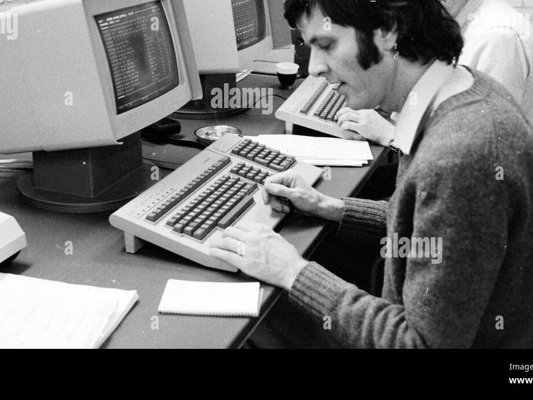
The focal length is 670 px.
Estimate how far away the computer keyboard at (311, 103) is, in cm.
212.9
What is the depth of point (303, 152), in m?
1.90
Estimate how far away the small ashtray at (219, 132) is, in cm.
203.1
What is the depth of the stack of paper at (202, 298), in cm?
113.9
